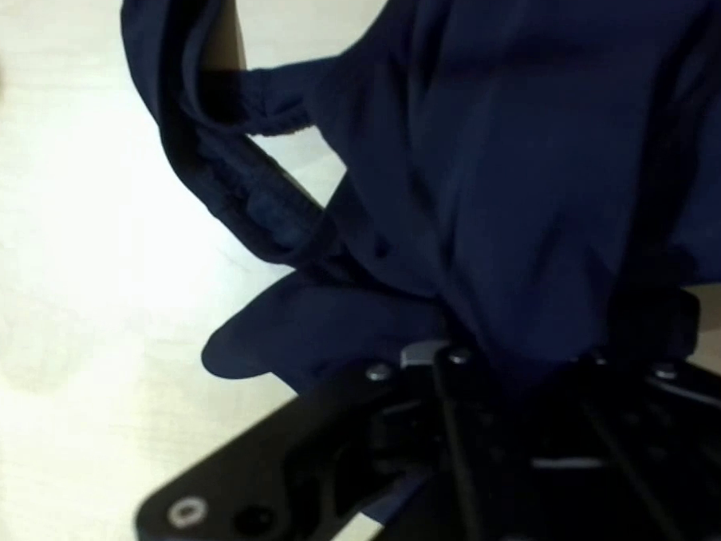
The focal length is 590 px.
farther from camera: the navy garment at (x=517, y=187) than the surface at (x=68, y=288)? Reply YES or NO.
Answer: NO
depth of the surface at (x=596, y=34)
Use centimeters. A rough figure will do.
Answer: about 15cm
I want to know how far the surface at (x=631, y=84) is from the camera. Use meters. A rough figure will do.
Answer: about 0.14m
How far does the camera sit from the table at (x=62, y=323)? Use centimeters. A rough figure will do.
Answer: about 27cm
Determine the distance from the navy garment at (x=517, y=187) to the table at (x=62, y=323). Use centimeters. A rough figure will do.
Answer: about 22cm
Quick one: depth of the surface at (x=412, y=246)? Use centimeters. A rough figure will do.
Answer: about 17cm
